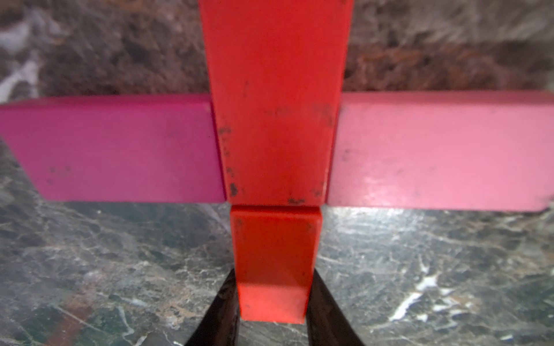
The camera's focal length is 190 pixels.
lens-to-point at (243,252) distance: 0.067 m
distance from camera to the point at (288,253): 0.067 m
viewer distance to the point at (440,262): 0.086 m
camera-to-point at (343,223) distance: 0.079 m
